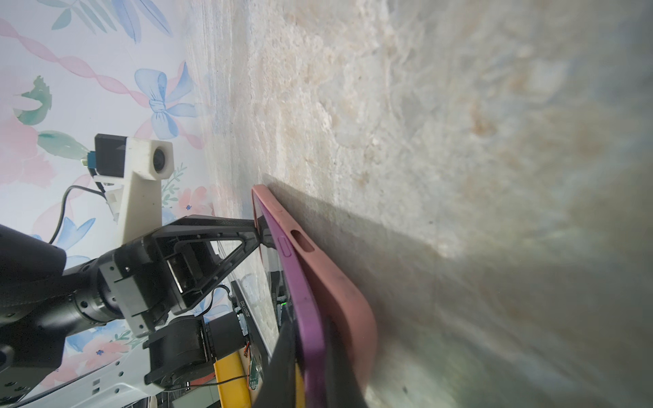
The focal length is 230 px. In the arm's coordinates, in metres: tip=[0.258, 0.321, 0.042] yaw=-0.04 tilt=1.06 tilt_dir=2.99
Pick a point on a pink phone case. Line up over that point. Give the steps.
Pink phone case: at (341, 301)
Spot straight below the gripper: (362, 305)
Error right in the picture ~ 0.010 m (as if seen from straight overhead; perspective puts the point's pixel left of the landing spot)
Error up in the picture ~ 0.021 m
Picture right, in the arm's axes = (cos(yaw), sin(yaw)) = (cos(-0.04), sin(-0.04)) = (0.999, -0.040)
Picture up, in the arm's axes = (-sin(yaw), cos(yaw)) = (0.040, 0.999)
Move = error right * picture right + error up * picture up = 0.010 * (0.999, -0.040) + 0.021 * (0.040, 0.999) = (0.011, 0.021) m
Target = tip + move = (0.258, 0.321) + (0.011, 0.021) = (0.269, 0.342) m
Length of the move = sqrt(0.011**2 + 0.021**2) = 0.024 m
Lined up before the move (within 0.02 m)? 0.024 >= 0.02, so no
